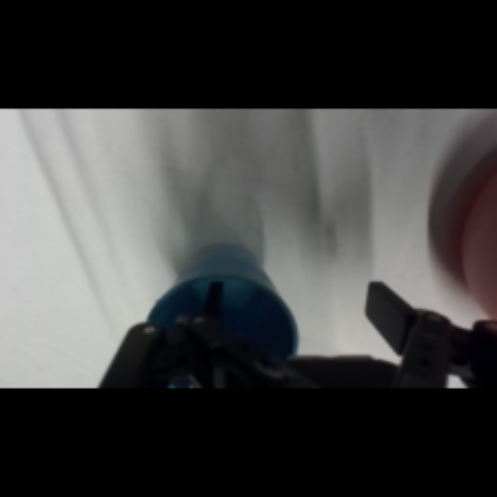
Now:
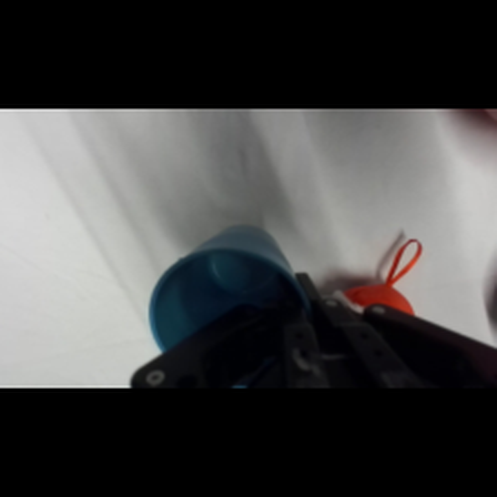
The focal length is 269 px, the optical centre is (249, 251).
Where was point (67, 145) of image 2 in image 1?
[50, 227]
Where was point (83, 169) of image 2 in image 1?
[62, 253]
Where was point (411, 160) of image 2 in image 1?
hidden
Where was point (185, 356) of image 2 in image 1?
on the gripper
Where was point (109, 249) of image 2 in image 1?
[77, 330]
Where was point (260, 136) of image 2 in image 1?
[254, 258]
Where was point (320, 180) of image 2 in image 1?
[305, 307]
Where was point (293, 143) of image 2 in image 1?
[286, 270]
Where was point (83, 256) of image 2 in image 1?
[47, 331]
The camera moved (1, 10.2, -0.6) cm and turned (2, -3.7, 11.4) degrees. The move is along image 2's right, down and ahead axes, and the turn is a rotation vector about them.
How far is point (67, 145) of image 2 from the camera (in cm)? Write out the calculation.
In image 1: (50, 227)
Lens distortion: small
Corrected for the turn = (50, 227) rotated by (-2, 3.7, -11.4) degrees = (76, 274)
Disparity in y = 274 - 145 = 129 px
Pixels from centre = 274 - 251 = 23 px
Depth = (focal length * move down - pixels from centre * move ahead) / disparity = (269 * 10.2 - 23 * (-0.6)) / 129 = (2743.8 - (-13.8)) / 129 = 2757.6 / 129 = 21.4 cm
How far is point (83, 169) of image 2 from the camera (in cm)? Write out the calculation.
In image 1: (62, 253)
Lens distortion: small
Corrected for the turn = (62, 253) rotated by (-2, 3.7, -11.4) degrees = (91, 296)
Disparity in y = 296 - 169 = 127 px
Pixels from centre = 296 - 251 = 45 px
Depth = (focal length * move down - pixels from centre * move ahead) / disparity = (269 * 10.2 - 45 * (-0.6)) / 127 = (2743.8 - (-27)) / 127 = 2770.8 / 127 = 21.8 cm
